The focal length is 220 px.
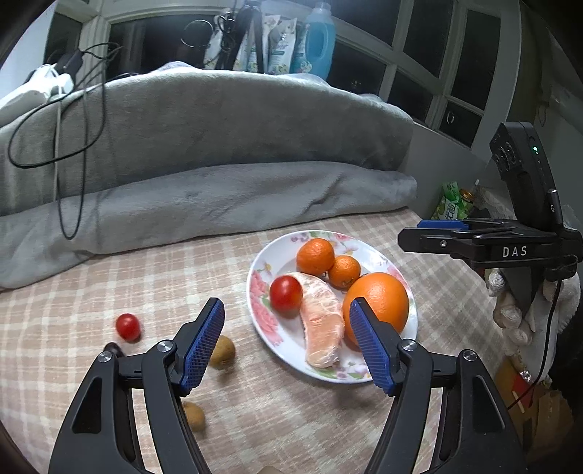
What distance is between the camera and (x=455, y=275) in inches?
12.32

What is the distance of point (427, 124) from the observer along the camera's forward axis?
148.8 cm

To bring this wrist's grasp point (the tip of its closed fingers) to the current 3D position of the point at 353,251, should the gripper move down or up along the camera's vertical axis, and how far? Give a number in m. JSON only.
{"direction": "up", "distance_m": 0.024}

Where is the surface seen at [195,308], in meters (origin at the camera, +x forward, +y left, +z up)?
(0.204, 0.092, -0.066)

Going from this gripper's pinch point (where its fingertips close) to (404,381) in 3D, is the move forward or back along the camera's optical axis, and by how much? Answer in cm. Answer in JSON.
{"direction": "back", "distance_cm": 7.4}

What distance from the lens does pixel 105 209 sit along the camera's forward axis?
0.634 ft

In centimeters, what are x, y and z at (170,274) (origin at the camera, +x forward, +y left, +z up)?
(22.5, 13.0, -3.6)

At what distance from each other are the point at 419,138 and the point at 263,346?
1.734 feet

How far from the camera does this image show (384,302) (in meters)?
0.167

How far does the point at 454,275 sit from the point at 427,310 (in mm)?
127

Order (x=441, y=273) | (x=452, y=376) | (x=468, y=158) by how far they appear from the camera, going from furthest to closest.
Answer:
(x=468, y=158)
(x=441, y=273)
(x=452, y=376)

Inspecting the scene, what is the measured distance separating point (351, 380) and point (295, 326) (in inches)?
2.93

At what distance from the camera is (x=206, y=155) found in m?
0.263

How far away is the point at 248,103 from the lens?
23.9 cm

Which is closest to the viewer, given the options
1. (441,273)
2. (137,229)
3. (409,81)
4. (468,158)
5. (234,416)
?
(234,416)

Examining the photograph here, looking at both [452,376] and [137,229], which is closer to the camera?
[452,376]

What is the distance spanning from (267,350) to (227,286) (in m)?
0.083

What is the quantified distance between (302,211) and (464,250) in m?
0.237

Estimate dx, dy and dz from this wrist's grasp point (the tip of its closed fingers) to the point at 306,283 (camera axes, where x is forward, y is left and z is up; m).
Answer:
(0.092, -0.020, -0.007)

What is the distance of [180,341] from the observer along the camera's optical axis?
77mm

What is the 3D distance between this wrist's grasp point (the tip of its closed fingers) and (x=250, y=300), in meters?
0.064

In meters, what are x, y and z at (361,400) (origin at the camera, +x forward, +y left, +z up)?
(0.157, -0.067, -0.142)

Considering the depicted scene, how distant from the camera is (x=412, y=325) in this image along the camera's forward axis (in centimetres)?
19.3

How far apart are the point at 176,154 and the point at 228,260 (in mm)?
150

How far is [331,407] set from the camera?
0.494 ft
